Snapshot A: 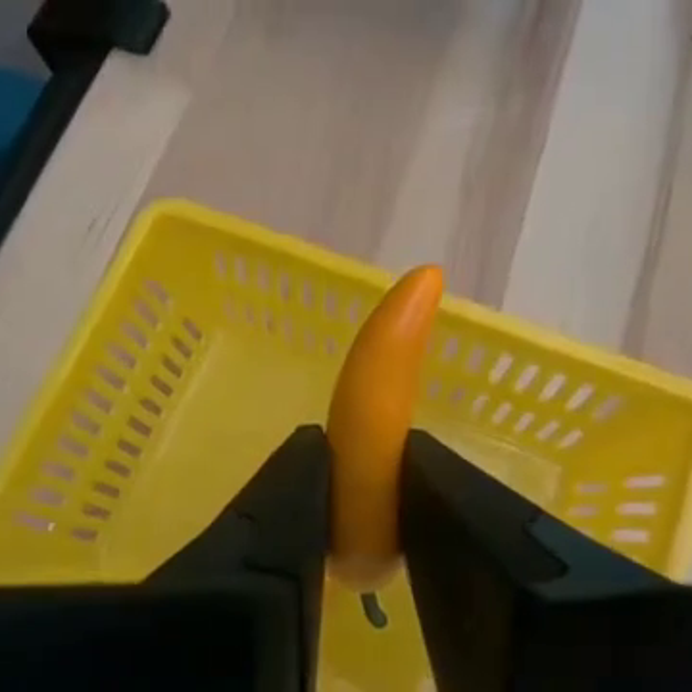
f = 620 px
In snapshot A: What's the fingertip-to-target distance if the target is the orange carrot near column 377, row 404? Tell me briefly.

Around 18 mm to the orange carrot near column 377, row 404.

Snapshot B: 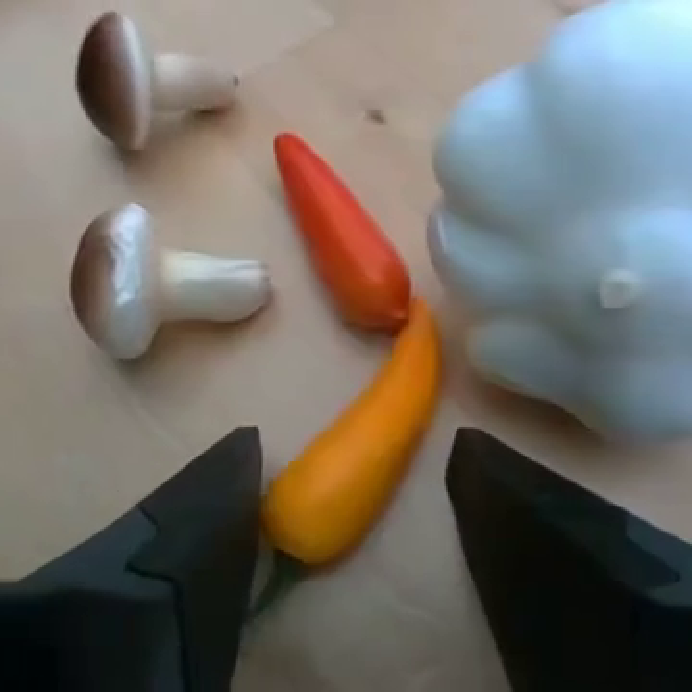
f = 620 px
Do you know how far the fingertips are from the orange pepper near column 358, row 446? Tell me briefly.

roughly 24 mm

